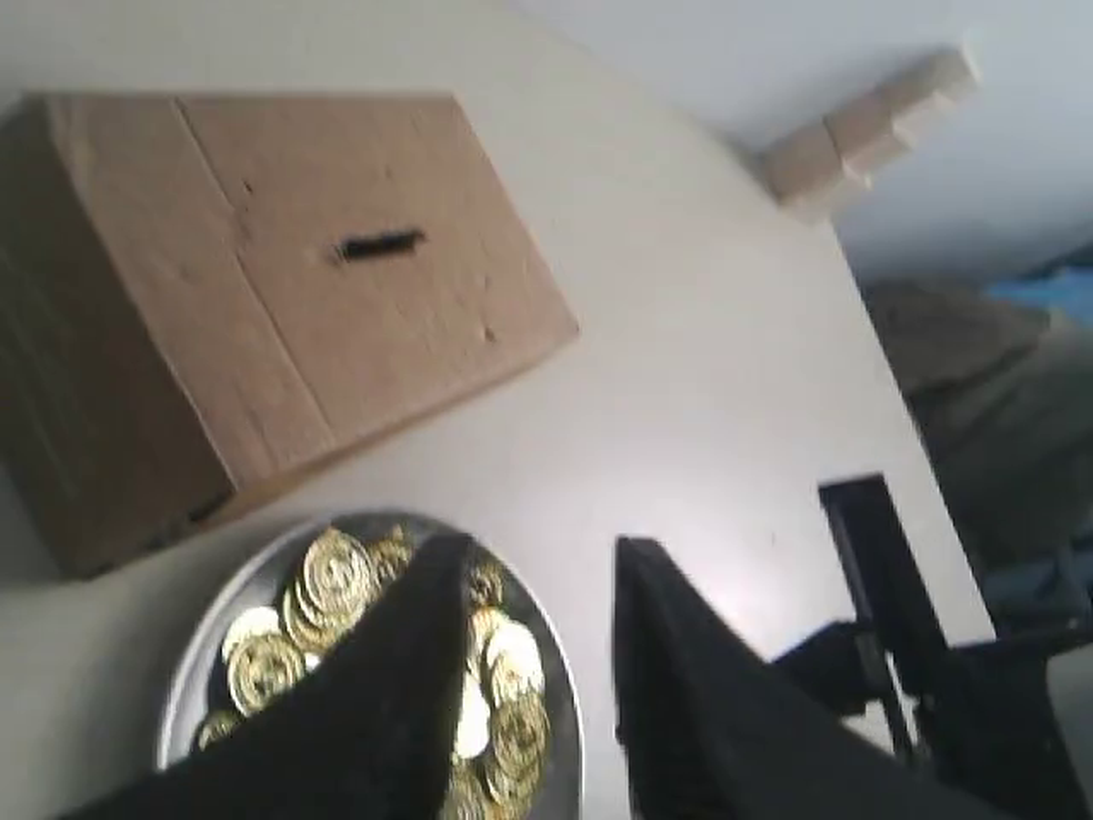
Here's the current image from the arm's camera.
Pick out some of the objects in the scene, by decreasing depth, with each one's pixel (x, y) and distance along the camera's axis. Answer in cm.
1. small wooden block: [806, 173]; 94.9 cm
2. small wooden block: [865, 137]; 90.8 cm
3. small wooden block: [919, 98]; 87.6 cm
4. gold coin: [514, 639]; 40.8 cm
5. gold coin: [509, 680]; 39.6 cm
6. gold coin: [520, 728]; 39.0 cm
7. gold coin: [504, 788]; 37.5 cm
8. gold coin: [337, 576]; 35.6 cm
9. round metal tray: [258, 583]; 33.0 cm
10. gold coin: [257, 620]; 32.6 cm
11. gold coin: [262, 668]; 32.0 cm
12. brown cardboard box: [207, 303]; 25.0 cm

